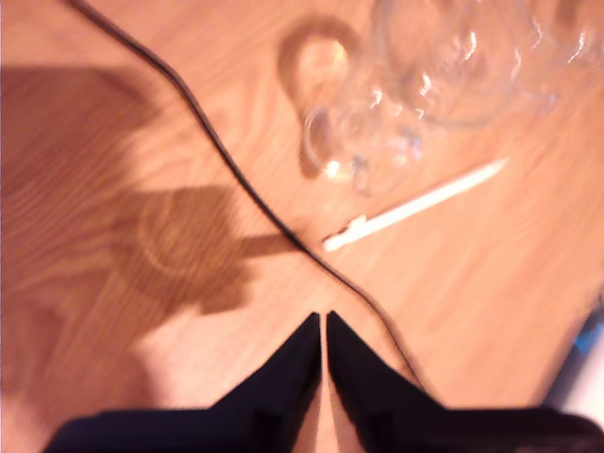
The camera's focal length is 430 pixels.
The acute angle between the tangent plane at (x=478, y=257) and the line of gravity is 90 degrees.
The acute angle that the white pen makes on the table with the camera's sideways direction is 23 degrees.
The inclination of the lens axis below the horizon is 74 degrees.
